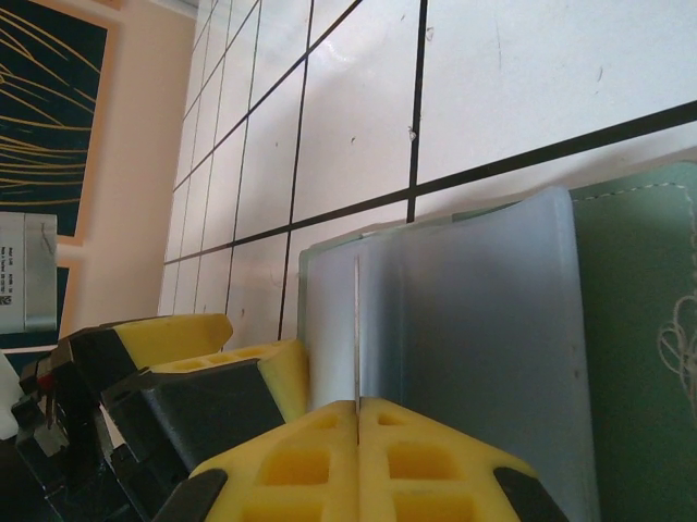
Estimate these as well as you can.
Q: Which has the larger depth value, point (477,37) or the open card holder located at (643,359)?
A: Point (477,37)
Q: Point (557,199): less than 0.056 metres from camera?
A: No
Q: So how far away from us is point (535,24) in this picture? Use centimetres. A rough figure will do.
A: 11 centimetres
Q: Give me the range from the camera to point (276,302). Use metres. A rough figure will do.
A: 0.23 metres
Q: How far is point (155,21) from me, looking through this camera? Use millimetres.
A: 647 millimetres
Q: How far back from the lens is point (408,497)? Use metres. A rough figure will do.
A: 0.06 metres
